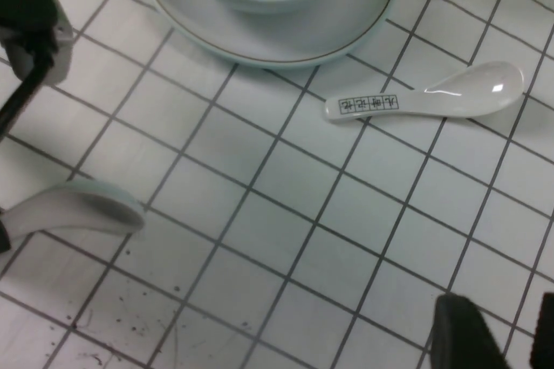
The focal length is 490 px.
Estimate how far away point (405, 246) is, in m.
0.320
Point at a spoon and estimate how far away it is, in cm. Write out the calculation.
Position in the image: (483, 89)
Opposite edges: (353, 119), (522, 80)
Size in the image = sqrt((522 - 353)^2 + (119 - 80)^2) = 173 px
Physical size ≈ 11.7 cm
Depth = focal length * physical size / size in the image = 490 * 11.7 / 173 = 33.1 cm
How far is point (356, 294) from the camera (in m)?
0.307
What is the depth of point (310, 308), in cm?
30.1
